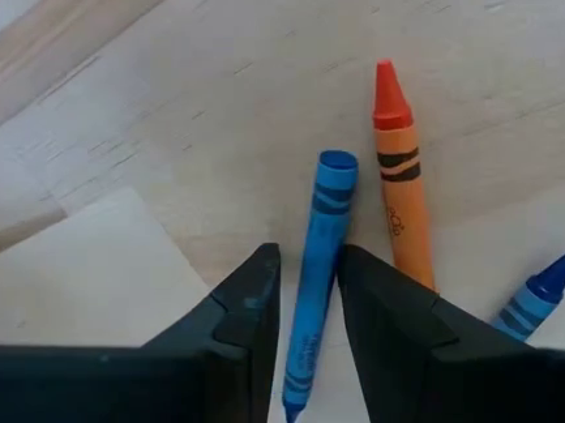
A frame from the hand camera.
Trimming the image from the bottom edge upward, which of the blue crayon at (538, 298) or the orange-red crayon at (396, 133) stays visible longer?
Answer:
the orange-red crayon
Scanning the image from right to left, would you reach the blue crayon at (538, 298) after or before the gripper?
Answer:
before
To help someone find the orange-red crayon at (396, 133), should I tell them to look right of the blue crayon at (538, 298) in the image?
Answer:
no
